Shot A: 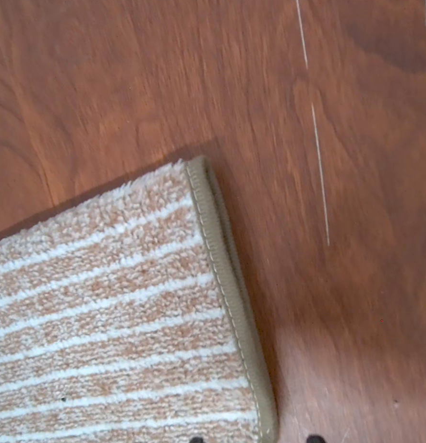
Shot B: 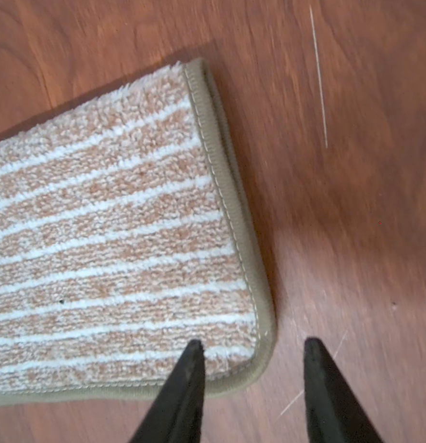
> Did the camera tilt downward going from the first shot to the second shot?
yes
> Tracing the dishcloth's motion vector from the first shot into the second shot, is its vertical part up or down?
up
